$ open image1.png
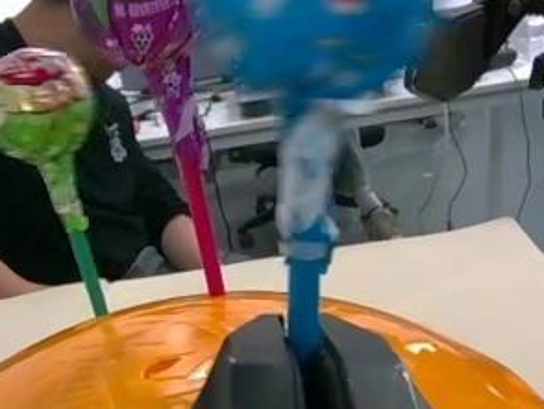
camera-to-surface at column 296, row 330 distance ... 8.5 centimetres.
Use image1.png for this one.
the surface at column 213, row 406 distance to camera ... 6.9 centimetres.
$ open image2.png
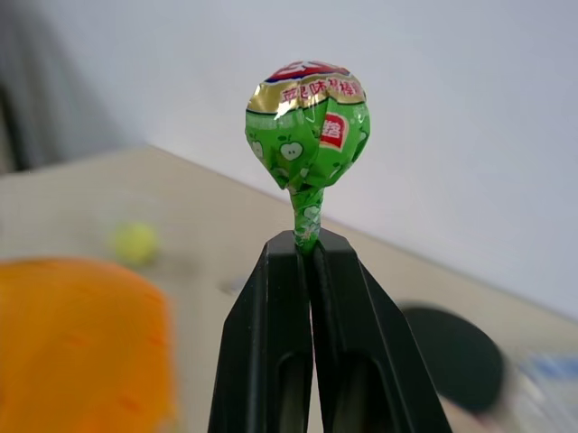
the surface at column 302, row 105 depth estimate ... 7.7 centimetres.
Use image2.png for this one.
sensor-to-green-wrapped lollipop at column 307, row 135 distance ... 7.7 centimetres.
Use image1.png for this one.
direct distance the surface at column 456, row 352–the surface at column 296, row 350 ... 8.9 centimetres.
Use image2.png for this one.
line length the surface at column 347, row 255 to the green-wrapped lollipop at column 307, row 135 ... 2.8 centimetres.
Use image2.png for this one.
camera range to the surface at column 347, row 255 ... 7.8 centimetres.
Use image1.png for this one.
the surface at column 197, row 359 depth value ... 13.5 centimetres.
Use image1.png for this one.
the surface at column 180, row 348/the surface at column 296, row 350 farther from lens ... The surface at column 180, row 348.
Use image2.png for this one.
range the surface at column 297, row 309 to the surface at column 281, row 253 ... 1.7 centimetres.
